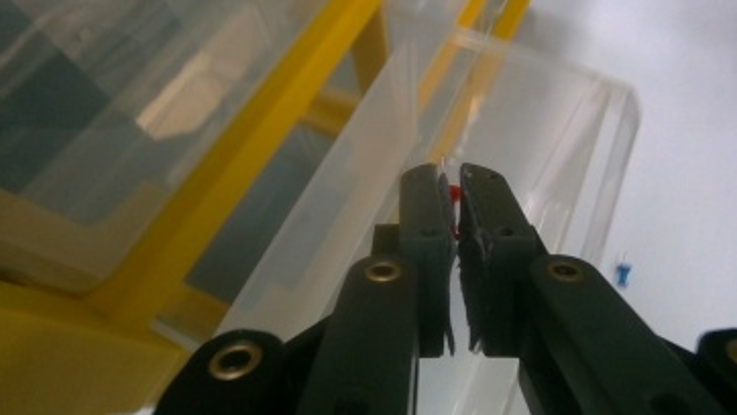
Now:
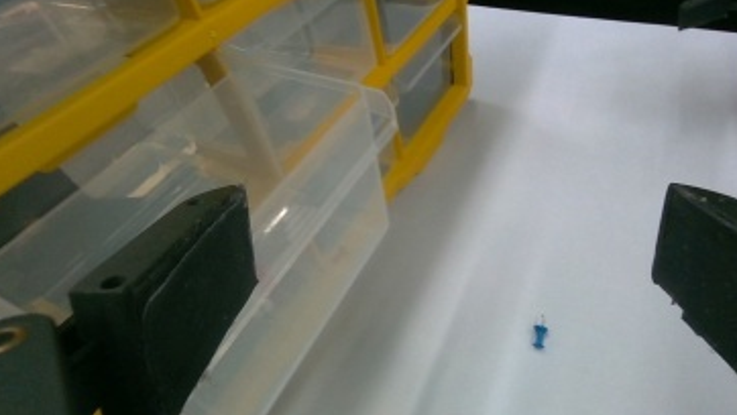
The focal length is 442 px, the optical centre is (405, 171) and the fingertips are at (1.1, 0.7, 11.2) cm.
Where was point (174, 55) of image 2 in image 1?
[352, 24]
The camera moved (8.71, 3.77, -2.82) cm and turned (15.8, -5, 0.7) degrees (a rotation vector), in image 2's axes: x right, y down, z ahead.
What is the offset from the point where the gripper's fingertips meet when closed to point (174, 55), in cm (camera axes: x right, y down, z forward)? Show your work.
Same point in image 1: (352, 24)
Lens distortion: small
With the camera's turn undone = (352, 24) rotated by (-15.8, 5, -0.7) degrees = (392, 152)
Disparity in x = 392 − 174 = 218 px
Pixels from centre = 392 − 405 = -13 px
Depth = (focal length × move right − pixels from centre × move ahead) / disparity = (442 × 8.71 − (-13) × (-2.82)) / 218 = (3849.82 − 36.66) / 218 = 3813.16 / 218 = 17.5 cm
Right of the camera = (x − centre x) × depth / focal length = (174 − 405) × 17.5 / 442 = -9.1 cm
Down from the camera = (y − centre y) × depth / focal length = (55 − 171) × 17.5 / 442 = -4.6 cm
From the fingertips = (right, down, depth) − fingertips = (-9.1, -4.6, 17.5) − (1.1, 0.7, 11.2) = (-10.2, -5.3, 6.3) cm
Between the fingers? no
